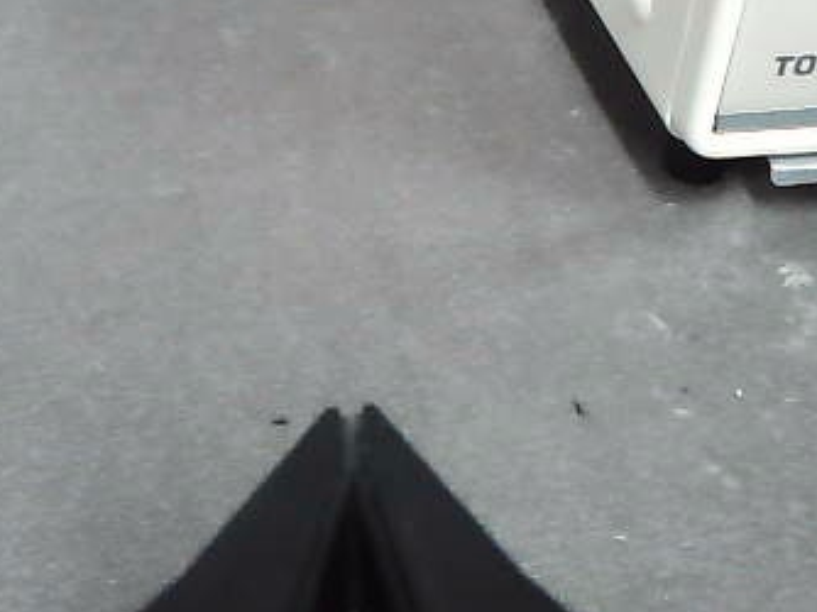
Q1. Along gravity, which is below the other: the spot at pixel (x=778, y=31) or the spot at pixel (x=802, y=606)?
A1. spot at pixel (x=802, y=606)

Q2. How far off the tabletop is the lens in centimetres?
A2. 21.1

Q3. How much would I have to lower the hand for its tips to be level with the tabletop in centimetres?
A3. 11.4

